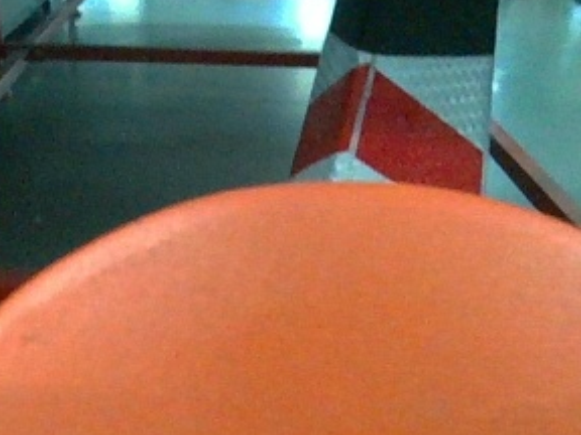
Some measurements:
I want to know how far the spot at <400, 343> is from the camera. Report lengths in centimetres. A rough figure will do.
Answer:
About 8cm from the camera.
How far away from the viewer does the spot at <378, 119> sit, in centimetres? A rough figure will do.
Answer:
63cm, roughly.
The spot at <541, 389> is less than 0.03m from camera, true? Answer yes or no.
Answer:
No
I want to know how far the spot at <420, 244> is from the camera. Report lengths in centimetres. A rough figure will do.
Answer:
Somewhere near 9cm.
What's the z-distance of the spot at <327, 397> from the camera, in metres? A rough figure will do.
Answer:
0.08m.
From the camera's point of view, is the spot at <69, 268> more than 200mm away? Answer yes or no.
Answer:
No
